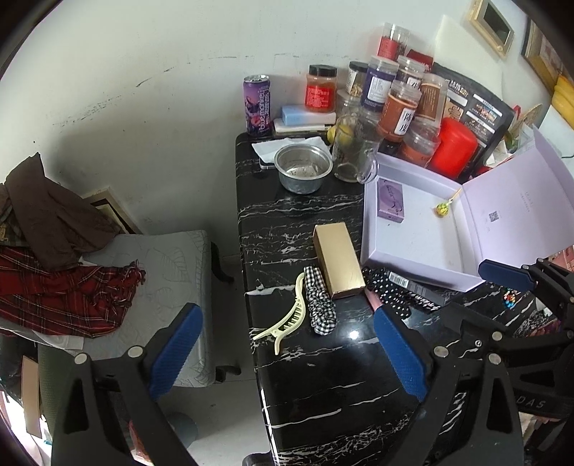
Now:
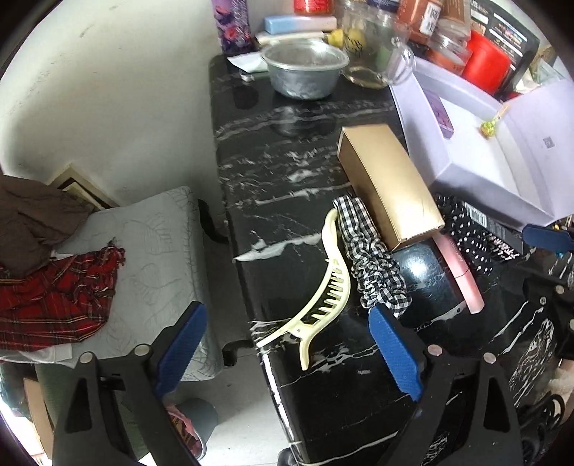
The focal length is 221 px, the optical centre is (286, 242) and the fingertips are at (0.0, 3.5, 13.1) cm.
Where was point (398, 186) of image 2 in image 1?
[339, 263]
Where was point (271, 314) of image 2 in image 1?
[262, 325]
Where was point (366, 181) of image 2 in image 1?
[322, 258]
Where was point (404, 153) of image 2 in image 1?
[349, 242]
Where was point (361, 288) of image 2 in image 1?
[311, 315]
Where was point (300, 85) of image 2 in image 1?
[297, 186]
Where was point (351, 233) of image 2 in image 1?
[309, 286]
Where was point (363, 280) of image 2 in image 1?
[312, 311]
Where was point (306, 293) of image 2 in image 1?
[282, 315]
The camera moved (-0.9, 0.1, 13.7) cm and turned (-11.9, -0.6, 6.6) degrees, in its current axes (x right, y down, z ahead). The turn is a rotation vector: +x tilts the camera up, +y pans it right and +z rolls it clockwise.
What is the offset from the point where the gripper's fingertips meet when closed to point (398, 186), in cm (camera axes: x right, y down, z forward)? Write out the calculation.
Match in image 1: (339, 263)
Lens distortion: too large to triangulate
Depth ≈ 13.7 cm
Right of the camera ≈ 7.8 cm
Down from the camera ≈ -4.0 cm
From the fingertips = (right, down, depth) - fingertips = (7.8, -4.0, 13.7) - (0.0, 3.5, 13.1) = (7.8, -7.5, 0.6) cm
Is that point where the fingertips would close? no
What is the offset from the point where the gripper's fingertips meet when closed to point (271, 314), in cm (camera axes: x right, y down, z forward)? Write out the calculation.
Match in image 1: (262, 325)
Lens distortion: too large to triangulate
Depth ≈ 15.1 cm
Right of the camera ≈ -1.0 cm
Down from the camera ≈ 5.1 cm
From the fingertips = (right, down, depth) - fingertips = (-1.0, 5.1, 15.1) - (0.0, 3.5, 13.1) = (-1.0, 1.6, 2.0) cm
Is that point where the fingertips would close? no
